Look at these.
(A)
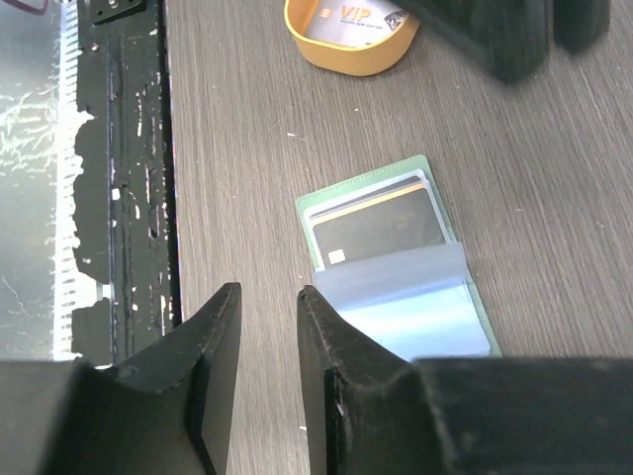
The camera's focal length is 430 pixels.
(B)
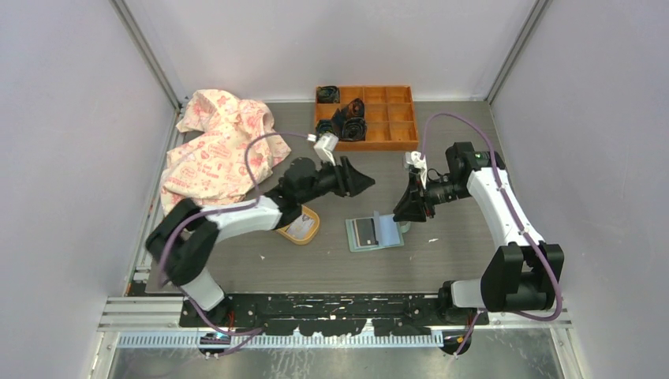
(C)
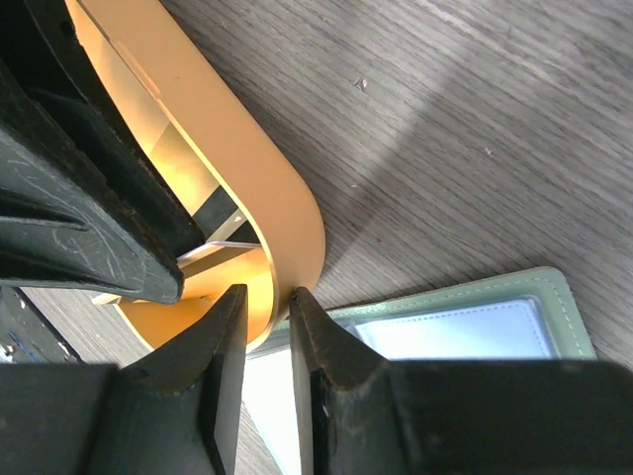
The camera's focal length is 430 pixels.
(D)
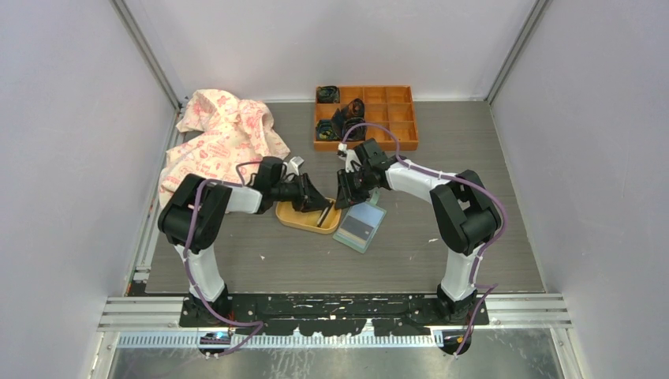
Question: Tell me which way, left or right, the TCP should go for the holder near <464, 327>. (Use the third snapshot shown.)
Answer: right

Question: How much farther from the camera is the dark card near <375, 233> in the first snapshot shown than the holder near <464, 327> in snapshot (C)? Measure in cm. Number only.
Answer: 16.3

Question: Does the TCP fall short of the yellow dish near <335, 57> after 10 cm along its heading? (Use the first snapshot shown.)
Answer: Yes

